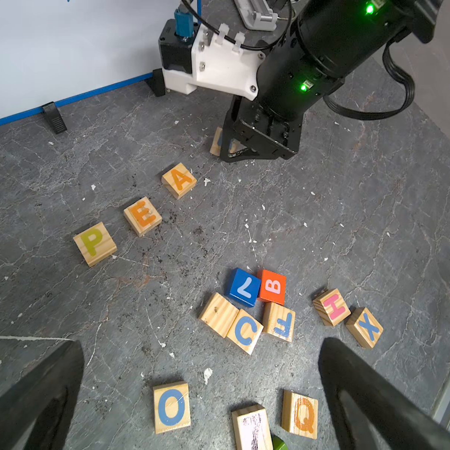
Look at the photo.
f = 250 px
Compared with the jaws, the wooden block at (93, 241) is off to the left.
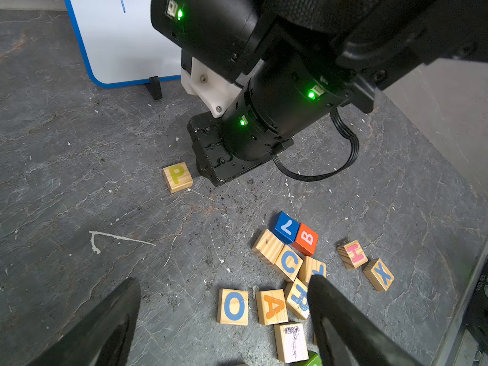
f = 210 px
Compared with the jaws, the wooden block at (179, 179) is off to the left.
